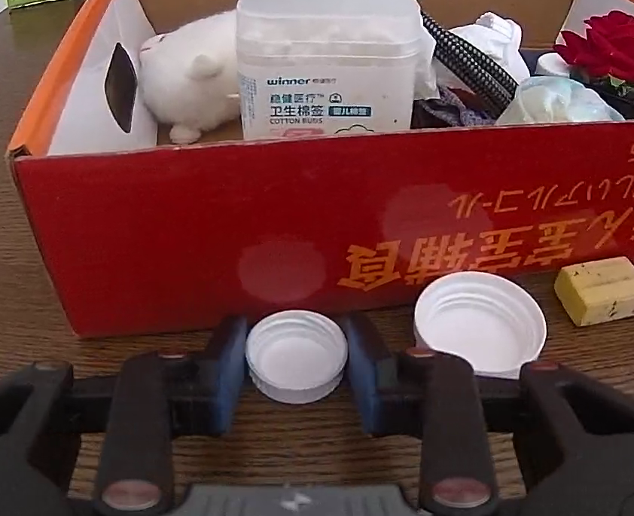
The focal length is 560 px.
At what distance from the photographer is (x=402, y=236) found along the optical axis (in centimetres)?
16.4

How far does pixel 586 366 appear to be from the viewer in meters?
0.171

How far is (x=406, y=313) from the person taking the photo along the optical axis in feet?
0.618

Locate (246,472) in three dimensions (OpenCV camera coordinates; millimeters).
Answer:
(-19, 59, 145)

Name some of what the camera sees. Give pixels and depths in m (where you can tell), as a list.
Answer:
- cotton bud tub [324,63]: 0.184 m
- bigger white cap [480,322]: 0.166 m
- small white bottle cap [296,357]
- white plush toy [190,80]: 0.242 m
- red rose [623,49]: 0.222 m
- yellowish soap-like block [601,290]: 0.181 m

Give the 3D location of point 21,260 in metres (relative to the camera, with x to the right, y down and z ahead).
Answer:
(-0.117, 0.003, 0.203)

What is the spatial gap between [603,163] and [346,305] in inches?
3.72

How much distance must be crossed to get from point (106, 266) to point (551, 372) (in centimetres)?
11.8

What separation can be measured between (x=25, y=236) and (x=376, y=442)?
0.163m

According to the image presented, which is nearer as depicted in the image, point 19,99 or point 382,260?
point 382,260

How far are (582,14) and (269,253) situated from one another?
330 mm

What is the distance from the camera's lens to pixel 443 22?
353mm

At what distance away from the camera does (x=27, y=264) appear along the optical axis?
20.2cm

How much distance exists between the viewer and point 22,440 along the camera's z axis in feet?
0.228

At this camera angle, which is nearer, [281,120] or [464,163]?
[464,163]

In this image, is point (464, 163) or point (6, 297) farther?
point (6, 297)

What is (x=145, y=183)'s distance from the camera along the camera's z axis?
0.135 meters

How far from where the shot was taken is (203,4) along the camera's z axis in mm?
316
